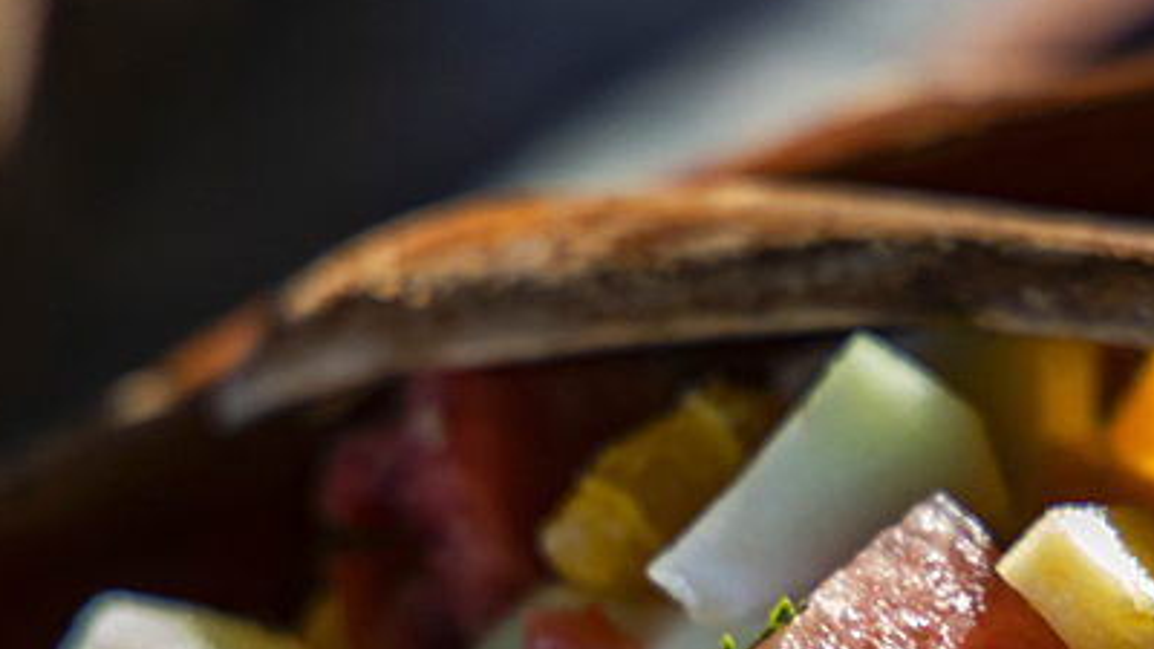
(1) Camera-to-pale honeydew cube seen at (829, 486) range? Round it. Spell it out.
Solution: Eight inches
